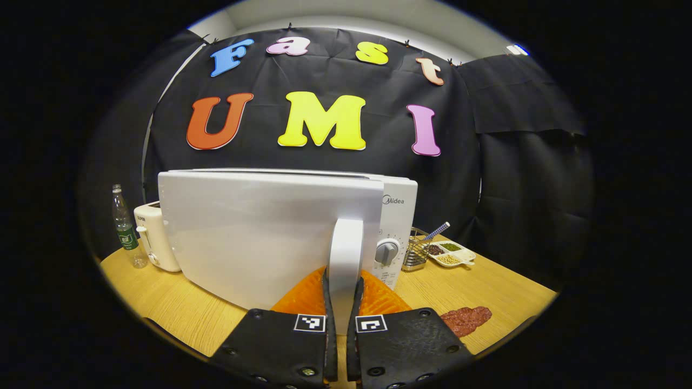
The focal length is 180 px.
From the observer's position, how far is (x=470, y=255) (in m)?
0.37

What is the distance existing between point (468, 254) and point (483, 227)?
533mm

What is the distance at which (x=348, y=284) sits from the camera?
98 mm

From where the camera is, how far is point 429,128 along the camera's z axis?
66.2cm

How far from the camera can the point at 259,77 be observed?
0.52 metres

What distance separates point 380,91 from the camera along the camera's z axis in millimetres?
633

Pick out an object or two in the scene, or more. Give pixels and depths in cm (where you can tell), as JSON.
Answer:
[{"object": "microwave door", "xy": [270, 233], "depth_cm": 11.9}, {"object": "table", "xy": [486, 286]}, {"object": "door handle", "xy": [345, 254], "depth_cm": 10.0}, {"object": "white microwave oven", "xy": [397, 216], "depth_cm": 20.4}]

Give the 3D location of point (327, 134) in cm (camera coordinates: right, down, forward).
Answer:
(-5.7, -27.2, 61.6)

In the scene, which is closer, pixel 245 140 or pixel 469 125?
pixel 245 140

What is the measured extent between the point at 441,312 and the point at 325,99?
828mm

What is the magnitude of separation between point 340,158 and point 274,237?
551 millimetres

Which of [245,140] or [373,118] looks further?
[373,118]

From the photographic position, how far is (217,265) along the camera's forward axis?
13.1 centimetres

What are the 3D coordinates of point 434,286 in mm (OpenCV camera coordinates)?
(195, 214, 279)

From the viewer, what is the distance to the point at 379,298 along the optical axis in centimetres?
8.3

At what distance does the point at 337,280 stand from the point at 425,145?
0.74 meters

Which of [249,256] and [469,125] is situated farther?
[469,125]

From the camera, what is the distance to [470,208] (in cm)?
76.0
